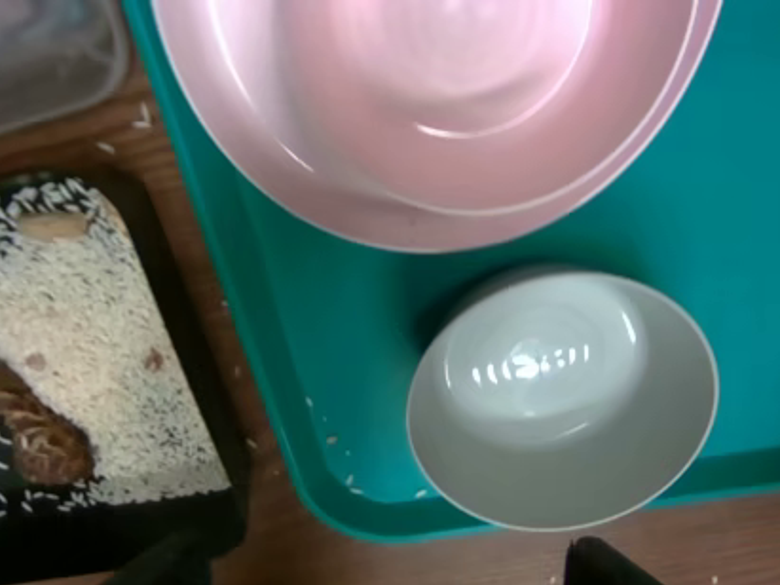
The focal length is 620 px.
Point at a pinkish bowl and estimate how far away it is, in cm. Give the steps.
Position in the image: (427, 141)
Endpoints: (205, 126), (659, 126)
Size in pixels = 659 - 205 = 454 px
Physical size ≈ 15.8 cm
Depth = focal length × physical size / size in pixels = 620 × 15.8 / 454 = 21.6 cm
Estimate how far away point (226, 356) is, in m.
0.290
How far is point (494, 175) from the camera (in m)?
0.224
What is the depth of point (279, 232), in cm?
26.0
